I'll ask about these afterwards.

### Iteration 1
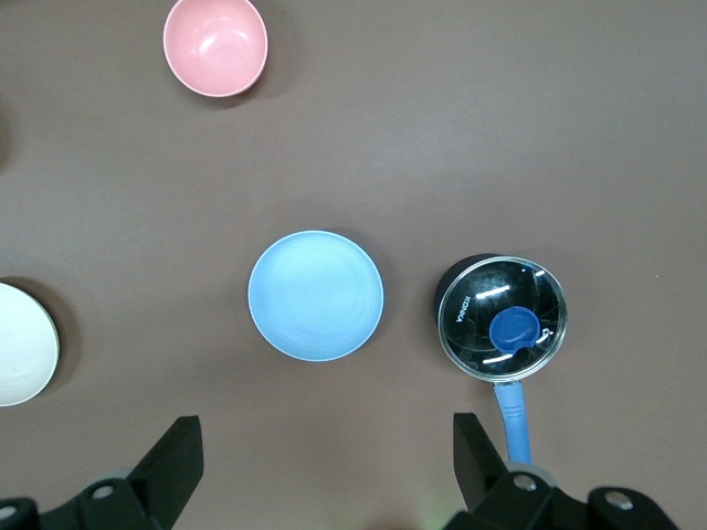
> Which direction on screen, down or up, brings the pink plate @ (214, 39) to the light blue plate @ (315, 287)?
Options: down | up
down
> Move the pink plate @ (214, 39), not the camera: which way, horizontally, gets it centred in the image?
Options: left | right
right

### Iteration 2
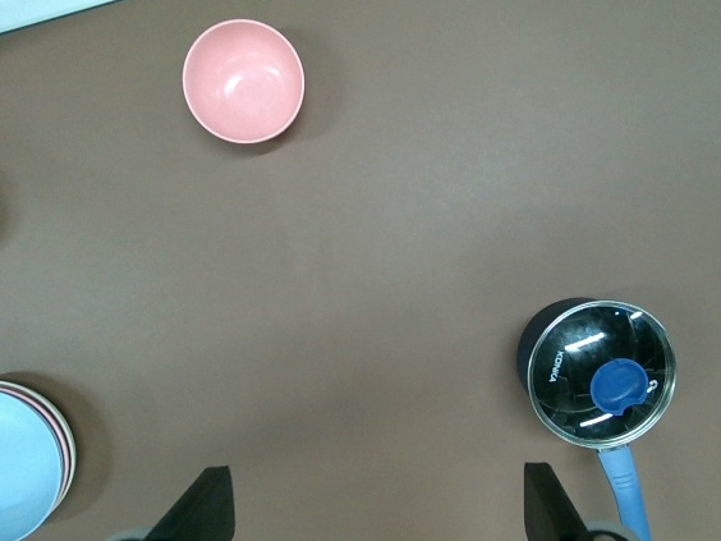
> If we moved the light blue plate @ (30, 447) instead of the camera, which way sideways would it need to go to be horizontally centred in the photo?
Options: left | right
right
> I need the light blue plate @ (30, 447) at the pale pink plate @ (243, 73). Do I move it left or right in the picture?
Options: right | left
right
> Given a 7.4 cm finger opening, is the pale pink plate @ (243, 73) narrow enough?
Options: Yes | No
No
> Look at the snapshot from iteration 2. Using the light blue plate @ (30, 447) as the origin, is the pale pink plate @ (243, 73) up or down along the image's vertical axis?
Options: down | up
up
